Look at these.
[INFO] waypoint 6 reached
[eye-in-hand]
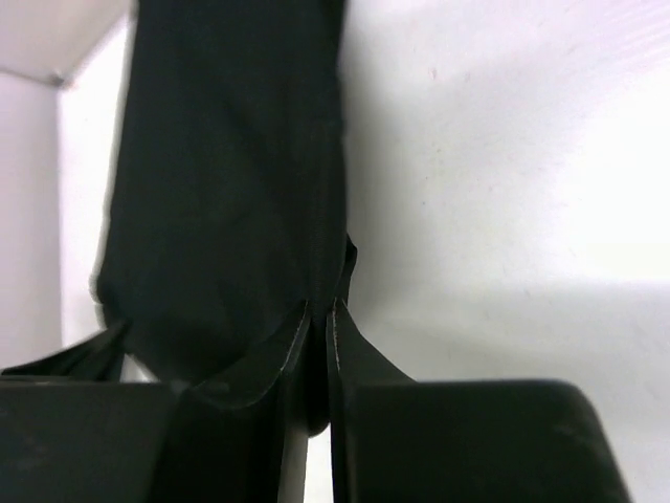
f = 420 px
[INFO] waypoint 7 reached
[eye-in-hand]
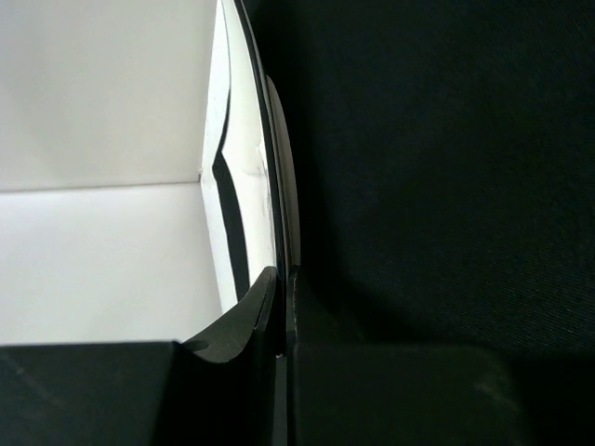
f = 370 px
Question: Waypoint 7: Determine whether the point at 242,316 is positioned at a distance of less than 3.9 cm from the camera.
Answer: no

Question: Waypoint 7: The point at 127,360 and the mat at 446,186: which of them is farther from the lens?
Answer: mat at 446,186

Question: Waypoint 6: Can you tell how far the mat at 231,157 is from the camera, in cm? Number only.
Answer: 31.1

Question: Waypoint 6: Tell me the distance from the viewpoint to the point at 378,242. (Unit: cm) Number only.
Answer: 24.6

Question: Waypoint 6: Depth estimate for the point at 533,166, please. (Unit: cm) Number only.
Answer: 19.2

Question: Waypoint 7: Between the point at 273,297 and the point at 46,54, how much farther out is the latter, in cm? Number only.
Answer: 36.8

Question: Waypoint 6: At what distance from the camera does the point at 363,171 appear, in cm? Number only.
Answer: 25.5

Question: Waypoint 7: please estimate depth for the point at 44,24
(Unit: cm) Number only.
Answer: 44.2

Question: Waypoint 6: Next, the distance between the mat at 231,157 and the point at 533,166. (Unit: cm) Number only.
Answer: 21.1

